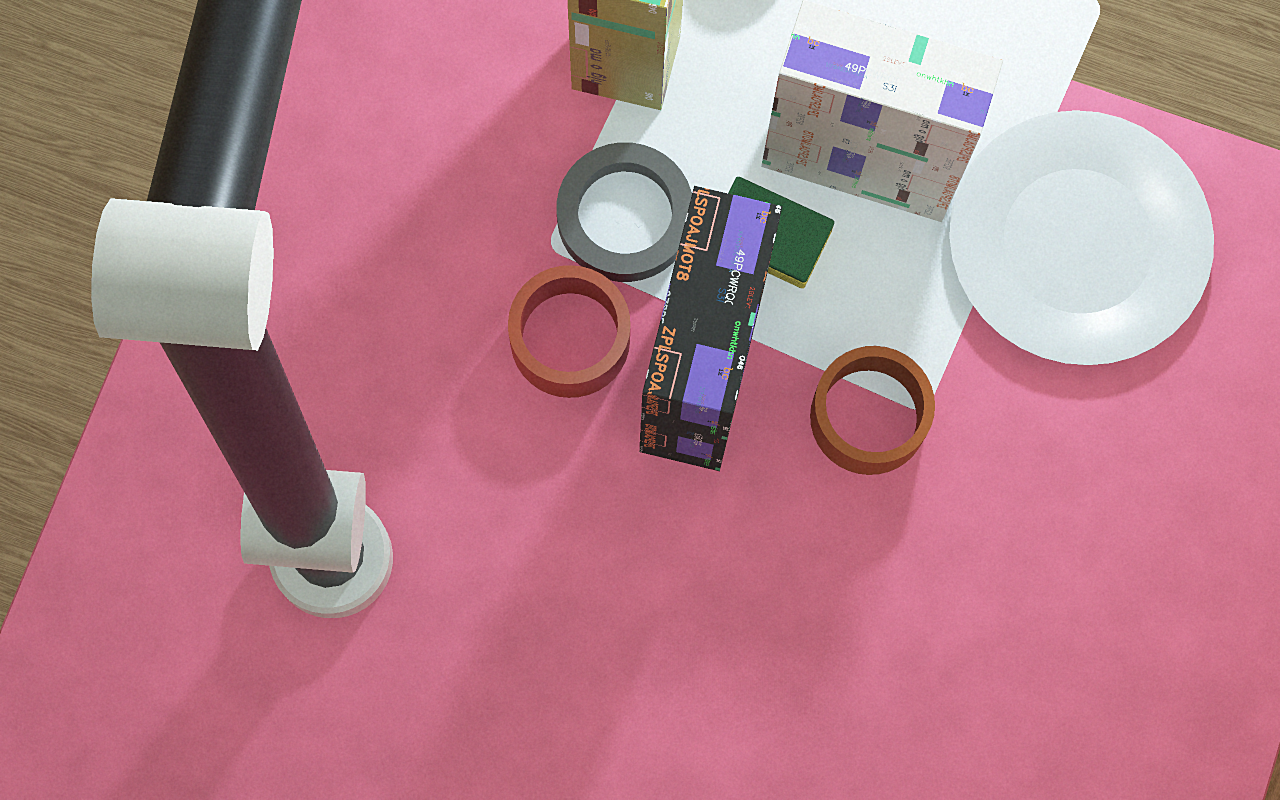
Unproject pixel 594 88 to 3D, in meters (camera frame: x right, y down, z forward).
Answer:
(-0.037, -0.252, 1.979)

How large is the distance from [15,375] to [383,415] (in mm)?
992

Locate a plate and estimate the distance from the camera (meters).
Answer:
(1081,237), 1.968 meters

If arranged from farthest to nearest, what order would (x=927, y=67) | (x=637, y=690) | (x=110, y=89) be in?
(x=110, y=89) → (x=637, y=690) → (x=927, y=67)

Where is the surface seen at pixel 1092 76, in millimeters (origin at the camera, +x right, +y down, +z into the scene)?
(533, -381, 2879)

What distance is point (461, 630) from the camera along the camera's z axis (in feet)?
6.22

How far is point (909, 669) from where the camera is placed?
6.214 ft

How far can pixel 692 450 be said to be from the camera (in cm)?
187.3

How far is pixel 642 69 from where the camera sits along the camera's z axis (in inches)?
75.19

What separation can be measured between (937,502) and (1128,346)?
0.20 m

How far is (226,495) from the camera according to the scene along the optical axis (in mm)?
1919

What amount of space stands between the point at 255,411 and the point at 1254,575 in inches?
34.89

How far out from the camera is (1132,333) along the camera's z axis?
194.1 cm

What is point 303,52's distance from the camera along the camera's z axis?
200.1 cm

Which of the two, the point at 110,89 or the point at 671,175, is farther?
the point at 110,89

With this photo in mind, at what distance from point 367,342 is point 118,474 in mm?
221

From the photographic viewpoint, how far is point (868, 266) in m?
1.96

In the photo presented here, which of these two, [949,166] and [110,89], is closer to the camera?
[949,166]

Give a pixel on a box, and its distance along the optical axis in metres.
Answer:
[877, 110], 1.780 metres
